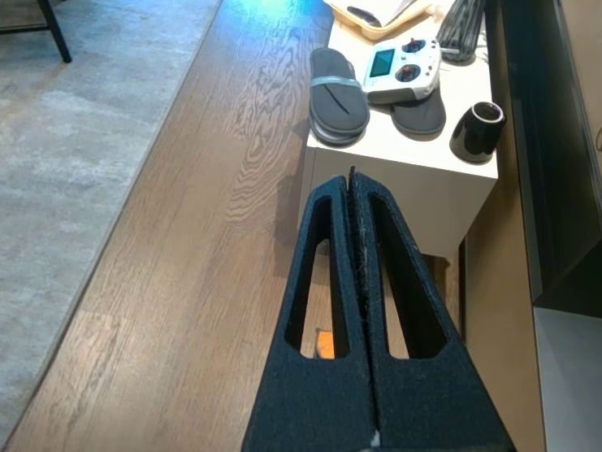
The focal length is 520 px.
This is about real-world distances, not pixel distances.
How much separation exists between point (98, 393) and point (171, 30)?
4.240 ft

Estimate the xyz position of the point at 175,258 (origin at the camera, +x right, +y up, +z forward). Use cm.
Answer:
(-32.3, -8.0, 132.0)

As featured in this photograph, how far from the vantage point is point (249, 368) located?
1170mm

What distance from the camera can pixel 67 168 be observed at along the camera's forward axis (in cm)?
144.8

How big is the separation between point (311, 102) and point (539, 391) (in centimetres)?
66.5

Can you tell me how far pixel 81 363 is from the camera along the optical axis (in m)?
1.15

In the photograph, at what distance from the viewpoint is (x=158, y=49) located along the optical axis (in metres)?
1.78

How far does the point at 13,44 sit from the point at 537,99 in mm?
1653

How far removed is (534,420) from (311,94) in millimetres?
717

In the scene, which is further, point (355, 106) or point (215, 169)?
point (215, 169)

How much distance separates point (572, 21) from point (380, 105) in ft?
1.28

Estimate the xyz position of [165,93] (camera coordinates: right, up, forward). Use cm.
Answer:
(-44.3, 42.5, 165.7)

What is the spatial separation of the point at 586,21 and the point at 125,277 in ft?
3.67

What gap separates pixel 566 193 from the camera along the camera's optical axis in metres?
0.87

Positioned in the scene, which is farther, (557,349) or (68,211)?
(68,211)

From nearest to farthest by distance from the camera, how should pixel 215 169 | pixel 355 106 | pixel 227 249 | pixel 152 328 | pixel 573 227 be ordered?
pixel 573 227, pixel 355 106, pixel 152 328, pixel 227 249, pixel 215 169

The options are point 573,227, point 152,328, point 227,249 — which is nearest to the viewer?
point 573,227

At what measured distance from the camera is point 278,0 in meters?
2.02

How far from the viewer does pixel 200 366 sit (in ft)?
3.82

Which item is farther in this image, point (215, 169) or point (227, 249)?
point (215, 169)

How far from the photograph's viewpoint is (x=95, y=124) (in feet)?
5.10

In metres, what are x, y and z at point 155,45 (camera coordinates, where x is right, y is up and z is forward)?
(-0.515, 0.633, 1.795)

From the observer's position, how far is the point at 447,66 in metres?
1.22
